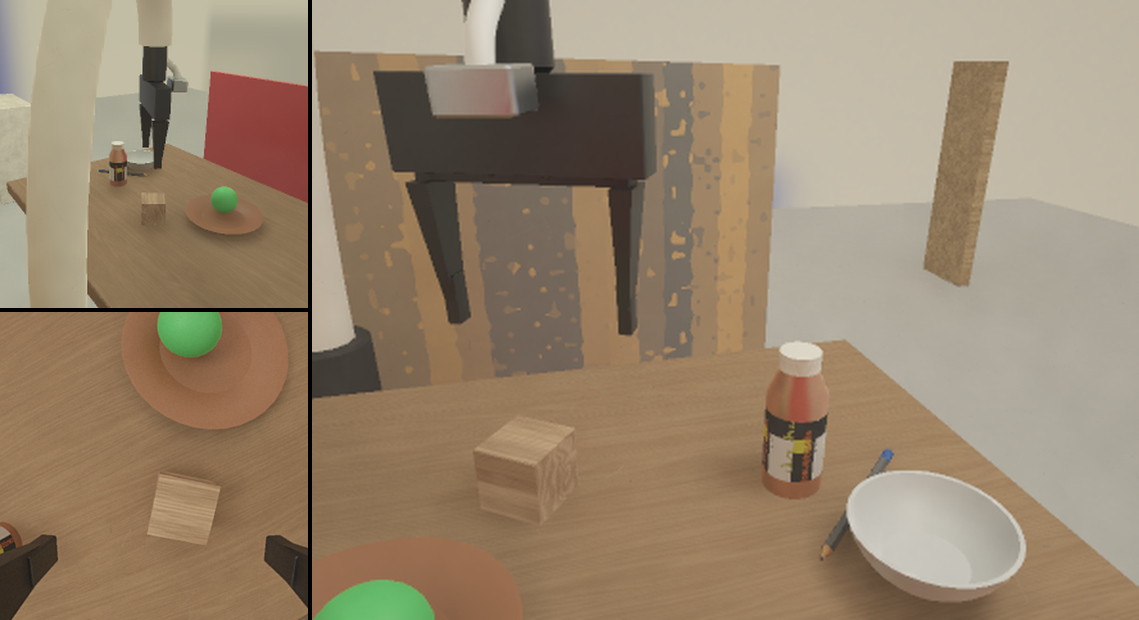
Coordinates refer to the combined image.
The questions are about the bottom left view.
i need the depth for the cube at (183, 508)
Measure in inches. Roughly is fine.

about 9 inches

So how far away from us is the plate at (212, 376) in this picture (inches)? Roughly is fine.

about 10 inches

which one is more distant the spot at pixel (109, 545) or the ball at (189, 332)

the spot at pixel (109, 545)

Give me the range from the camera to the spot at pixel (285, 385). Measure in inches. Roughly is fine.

about 10 inches

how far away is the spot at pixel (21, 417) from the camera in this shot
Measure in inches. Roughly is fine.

about 10 inches

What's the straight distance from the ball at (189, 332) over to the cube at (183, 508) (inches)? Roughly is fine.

about 5 inches

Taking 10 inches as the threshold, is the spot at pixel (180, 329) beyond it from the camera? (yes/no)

no

